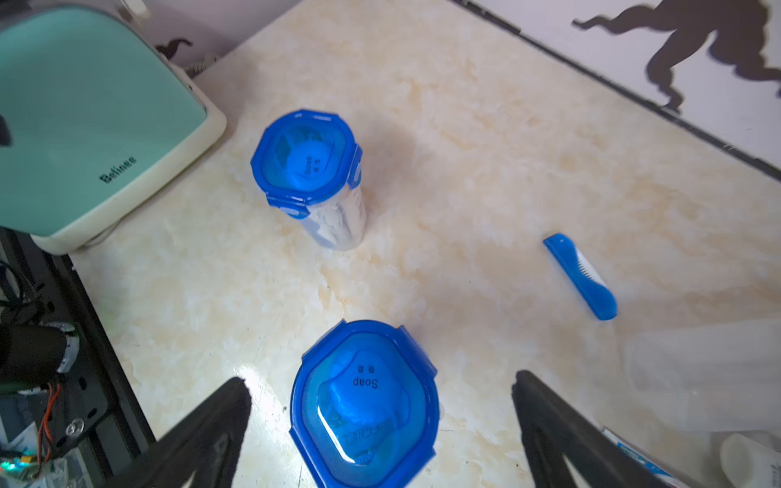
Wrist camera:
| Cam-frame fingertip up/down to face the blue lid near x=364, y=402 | down |
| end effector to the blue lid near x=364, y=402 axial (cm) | 3.8 |
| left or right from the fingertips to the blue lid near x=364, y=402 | left |
